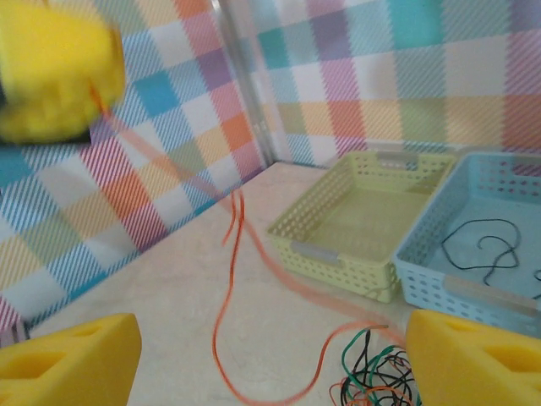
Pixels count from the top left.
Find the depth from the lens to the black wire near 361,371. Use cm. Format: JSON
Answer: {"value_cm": 37.5}
